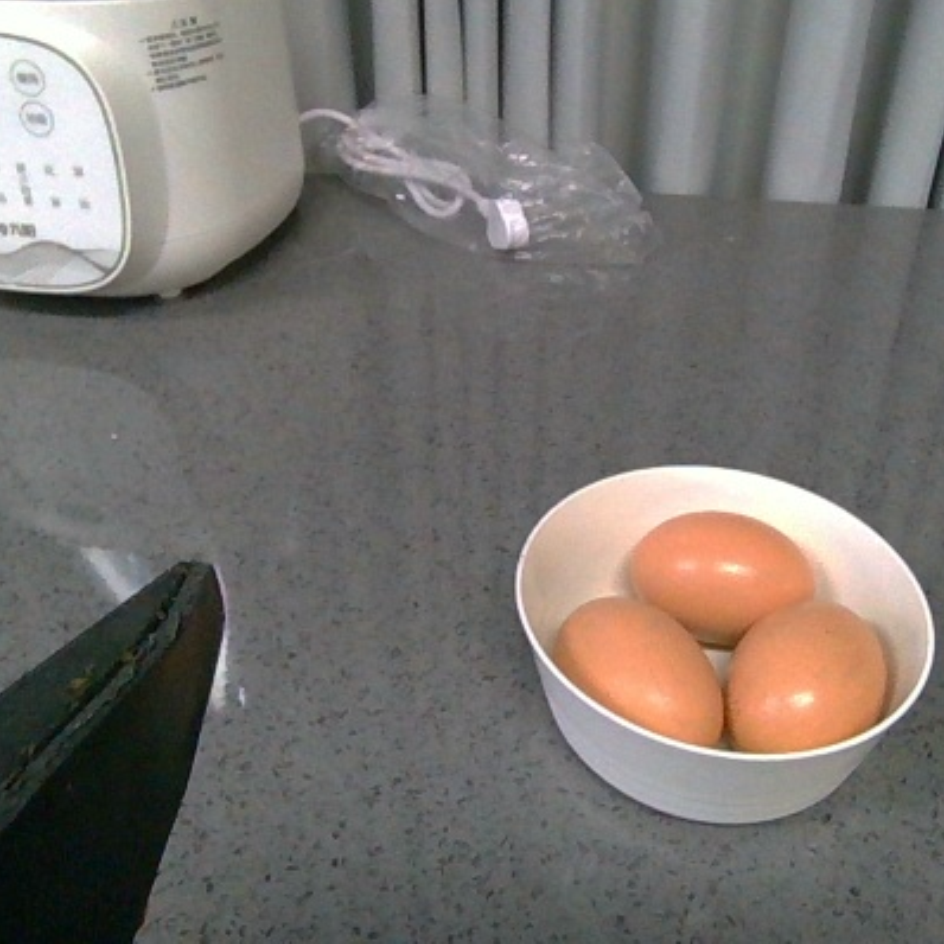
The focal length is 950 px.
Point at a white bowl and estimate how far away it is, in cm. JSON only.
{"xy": [575, 551], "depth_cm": 30.4}
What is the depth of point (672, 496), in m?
0.320
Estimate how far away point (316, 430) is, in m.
0.421
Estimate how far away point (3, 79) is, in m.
0.436
